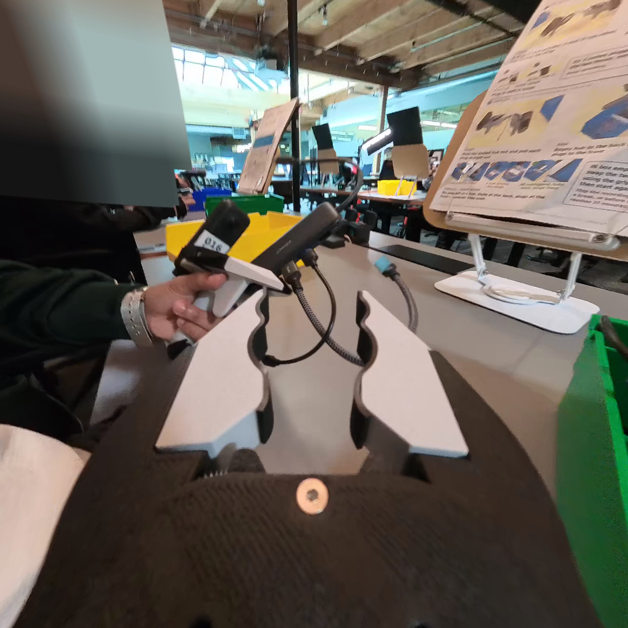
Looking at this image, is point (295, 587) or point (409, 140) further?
point (409, 140)

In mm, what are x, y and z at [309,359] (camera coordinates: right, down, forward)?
(-6, 59, 338)

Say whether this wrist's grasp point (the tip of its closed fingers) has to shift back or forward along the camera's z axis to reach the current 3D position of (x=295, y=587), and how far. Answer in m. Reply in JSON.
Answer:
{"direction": "back", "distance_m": 0.113}

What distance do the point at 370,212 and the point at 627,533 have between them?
84.8 centimetres

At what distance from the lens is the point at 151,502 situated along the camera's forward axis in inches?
2.05

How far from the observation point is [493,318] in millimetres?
429

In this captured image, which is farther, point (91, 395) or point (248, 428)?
point (91, 395)

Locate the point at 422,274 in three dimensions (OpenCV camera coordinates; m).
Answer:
(0.249, -0.091, 0.604)

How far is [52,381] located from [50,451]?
90.9 centimetres

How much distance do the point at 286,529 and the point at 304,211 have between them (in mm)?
5224

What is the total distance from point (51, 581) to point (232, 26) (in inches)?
285.67

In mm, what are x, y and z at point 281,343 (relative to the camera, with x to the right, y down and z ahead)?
(-45, 41, 368)

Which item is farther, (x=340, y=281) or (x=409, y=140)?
(x=409, y=140)

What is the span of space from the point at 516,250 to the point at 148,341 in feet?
7.46

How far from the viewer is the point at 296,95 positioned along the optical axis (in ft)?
5.04

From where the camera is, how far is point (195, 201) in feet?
4.53

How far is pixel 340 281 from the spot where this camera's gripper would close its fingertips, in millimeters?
425

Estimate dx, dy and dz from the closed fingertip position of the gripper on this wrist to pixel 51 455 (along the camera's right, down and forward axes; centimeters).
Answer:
(-21.3, 13.0, 6.2)

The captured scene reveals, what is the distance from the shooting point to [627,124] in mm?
310

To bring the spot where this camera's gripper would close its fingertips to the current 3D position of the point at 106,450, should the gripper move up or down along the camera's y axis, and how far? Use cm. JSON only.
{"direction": "down", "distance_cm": 4.6}

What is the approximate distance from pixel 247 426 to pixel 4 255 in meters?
1.16

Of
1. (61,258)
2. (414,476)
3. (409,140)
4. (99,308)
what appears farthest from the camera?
(409,140)

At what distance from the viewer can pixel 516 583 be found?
0.04 m

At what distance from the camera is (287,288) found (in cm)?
25.0

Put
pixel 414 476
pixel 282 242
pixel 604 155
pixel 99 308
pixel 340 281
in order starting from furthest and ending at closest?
1. pixel 340 281
2. pixel 604 155
3. pixel 99 308
4. pixel 282 242
5. pixel 414 476

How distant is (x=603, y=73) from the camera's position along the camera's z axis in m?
0.34

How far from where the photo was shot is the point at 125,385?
34.7 cm
